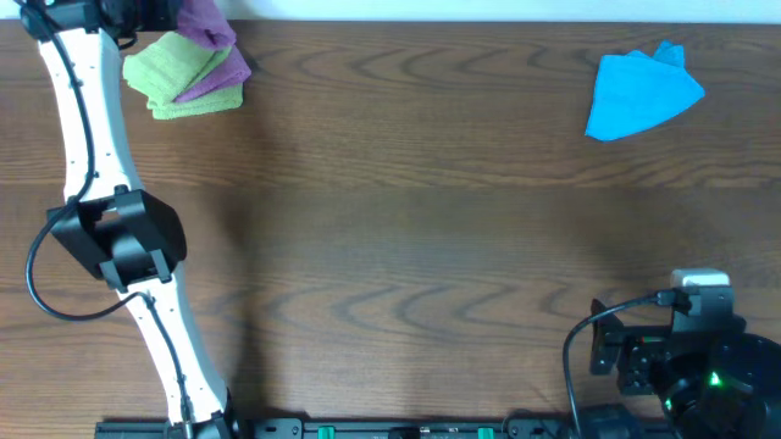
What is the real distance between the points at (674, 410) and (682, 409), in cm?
0.8
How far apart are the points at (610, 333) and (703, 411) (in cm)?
11.1
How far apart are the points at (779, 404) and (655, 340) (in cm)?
14.3
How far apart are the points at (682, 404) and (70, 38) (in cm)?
67.1
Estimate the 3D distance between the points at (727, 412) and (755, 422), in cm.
2.2
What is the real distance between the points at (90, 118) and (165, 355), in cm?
27.2
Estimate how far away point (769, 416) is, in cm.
37.1
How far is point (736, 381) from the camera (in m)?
0.390
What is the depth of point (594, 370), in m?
0.560
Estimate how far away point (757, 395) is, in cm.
37.9
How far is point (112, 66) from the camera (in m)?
0.587
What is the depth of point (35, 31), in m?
0.553
